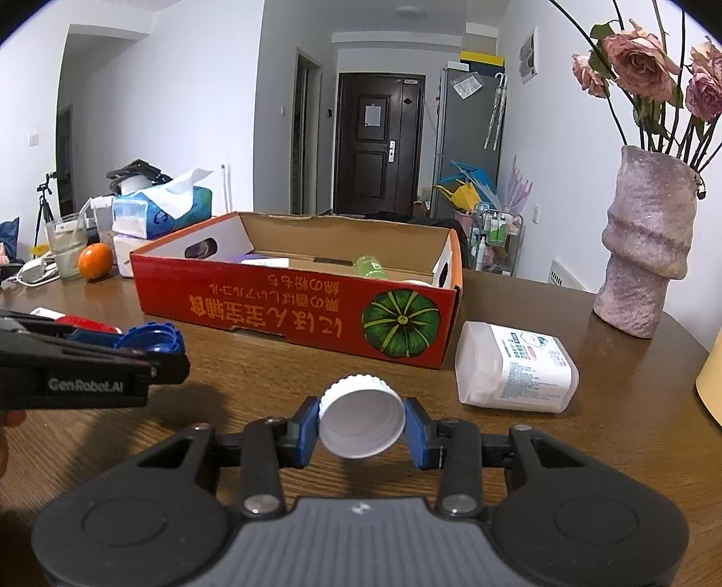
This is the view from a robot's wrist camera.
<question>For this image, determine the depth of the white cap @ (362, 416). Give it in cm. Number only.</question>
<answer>13.2</answer>
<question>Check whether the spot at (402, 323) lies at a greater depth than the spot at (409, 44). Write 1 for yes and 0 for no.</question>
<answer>0</answer>
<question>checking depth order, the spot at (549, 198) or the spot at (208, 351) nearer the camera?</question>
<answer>spot at (208, 351)</answer>
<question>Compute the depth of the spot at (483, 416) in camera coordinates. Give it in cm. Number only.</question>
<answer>21.8</answer>
